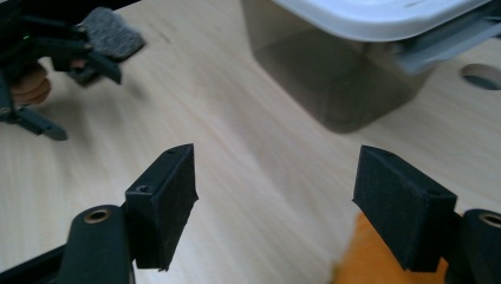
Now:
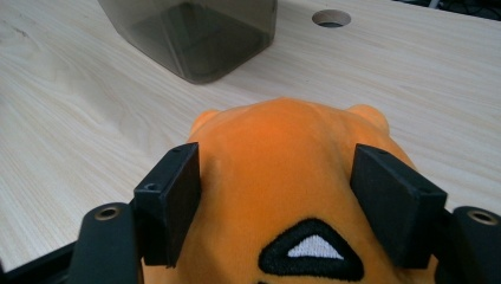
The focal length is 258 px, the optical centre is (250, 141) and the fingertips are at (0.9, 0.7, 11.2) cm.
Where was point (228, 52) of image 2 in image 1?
[368, 102]
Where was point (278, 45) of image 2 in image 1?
[420, 102]
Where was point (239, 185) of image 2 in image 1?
out of view
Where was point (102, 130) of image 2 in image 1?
[242, 162]
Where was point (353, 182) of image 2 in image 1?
out of view
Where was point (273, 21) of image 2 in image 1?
[425, 79]
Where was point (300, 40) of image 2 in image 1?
[446, 100]
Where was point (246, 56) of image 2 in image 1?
[385, 109]
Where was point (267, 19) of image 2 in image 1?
[422, 77]
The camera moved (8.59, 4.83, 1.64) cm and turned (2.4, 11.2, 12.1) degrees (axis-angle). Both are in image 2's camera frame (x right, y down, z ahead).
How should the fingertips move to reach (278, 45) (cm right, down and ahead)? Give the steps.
Same point in image 1: (420, 102)
Lens distortion: small
Without the rotation = (420, 102) rotated by (-2.4, -11.2, -12.1) degrees = (345, 90)
Disparity in x = 345 − 278 = 67 px
Pixels from centre = 345 − 250 = 95 px
Depth = (focal length × move right − pixels from centre × move ahead) ÷ disparity = (258 × 8.59 − 95 × 1.64) ÷ 67 = (2216.22 − 155.8) ÷ 67 = 2060.42 ÷ 67 = 30.8 cm
Right of the camera = (x − centre x) × depth ÷ focal length = (278 − 250) × 30.8 ÷ 258 = 3.3 cm
Down from the camera = (y − centre y) × depth ÷ focal length = (45 − 141) × 30.8 ÷ 258 = -11.5 cm
Offset = (right, down, depth) − fingertips = (3.3, -11.5, 30.8) − (0.9, 0.7, 11.2) = (2.4, -12.2, 19.6) cm
Between the fingers? no
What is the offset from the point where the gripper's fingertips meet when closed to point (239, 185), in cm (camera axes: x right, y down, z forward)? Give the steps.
Same point in image 1: out of view, so can't triangulate
Depth by eye ≈ 9.6 cm
Right of the camera = (x − centre x) × depth ÷ focal length = (239 − 250) × 9.6 ÷ 258 = -0.4 cm
Down from the camera = (y − centre y) × depth ÷ focal length = (185 − 141) × 9.6 ÷ 258 = 1.6 cm
Offset = (right, down, depth) − fingertips = (-0.4, 1.6, 9.6) − (0.9, 0.7, 11.2) = (-1.3, 0.9, -1.6) cm
Between the fingers? yes
